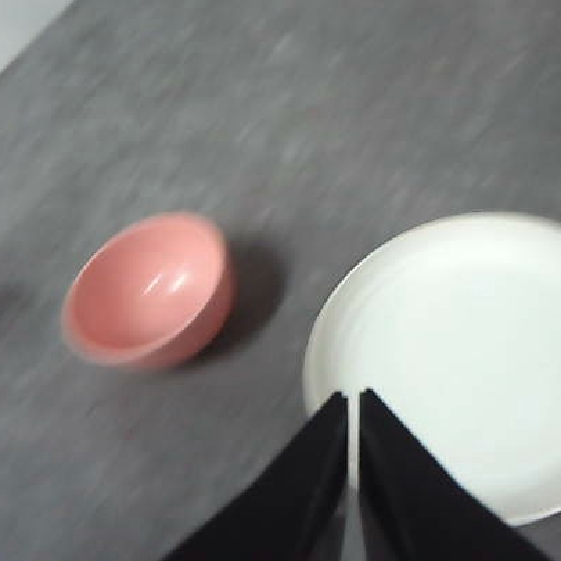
gap between jaw tips and the red bowl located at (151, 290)? A rough figure will do. Tell me briefly.

Distance from the fingertips to the red bowl: 394 mm.

I need the approach-axis distance from the fingertips to the white plate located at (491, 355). A rough figure will do. Answer in a sentence.

Only counting the approach direction, the white plate is forward of the fingertip plane by 227 mm.

My fingers vs the white plate: how far apart, left to right? A rough figure will do. Answer in a sentence.

The side-to-side move that centers the gripper on the white plate is 85 mm to the right.

